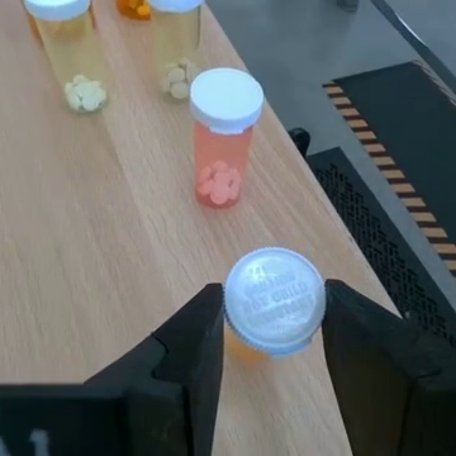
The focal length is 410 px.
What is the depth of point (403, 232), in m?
1.32
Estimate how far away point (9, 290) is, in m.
0.17
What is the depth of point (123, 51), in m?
0.24
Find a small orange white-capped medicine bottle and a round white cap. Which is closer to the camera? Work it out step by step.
Small orange white-capped medicine bottle: pixel (227, 95), depth ~ 14.7 cm
Round white cap: pixel (274, 283), depth ~ 10.4 cm
Compare the depths: 10.4 < 14.7
Answer: round white cap
